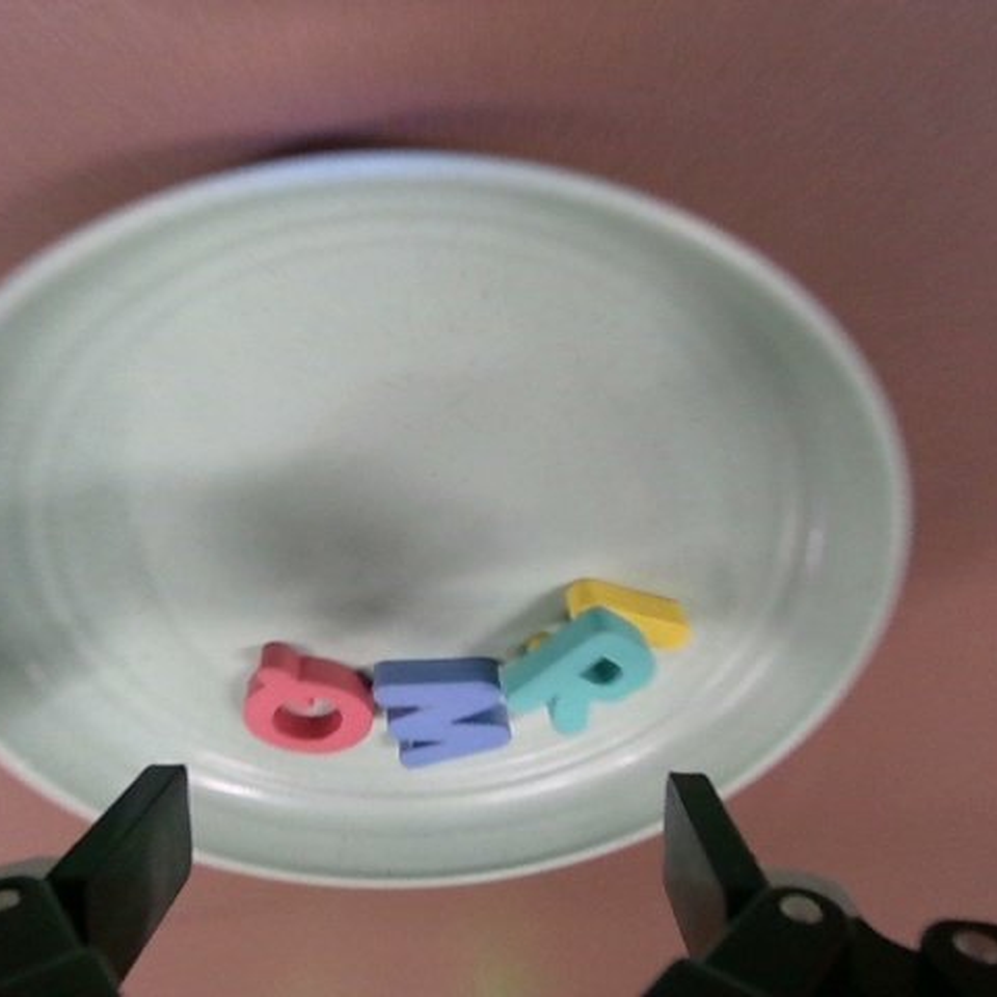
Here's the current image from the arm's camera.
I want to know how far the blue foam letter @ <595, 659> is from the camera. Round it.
19 centimetres
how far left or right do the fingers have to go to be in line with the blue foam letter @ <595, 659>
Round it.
4 centimetres right
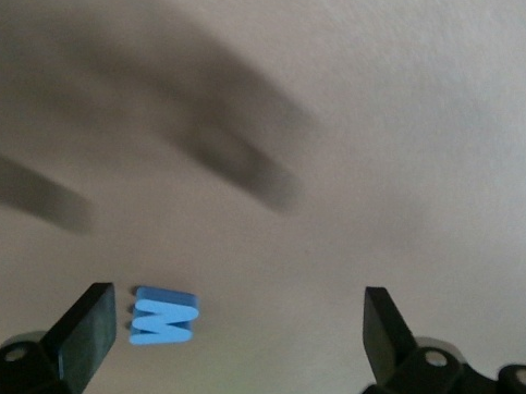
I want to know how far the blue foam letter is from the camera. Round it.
21 centimetres
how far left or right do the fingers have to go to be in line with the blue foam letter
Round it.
4 centimetres left
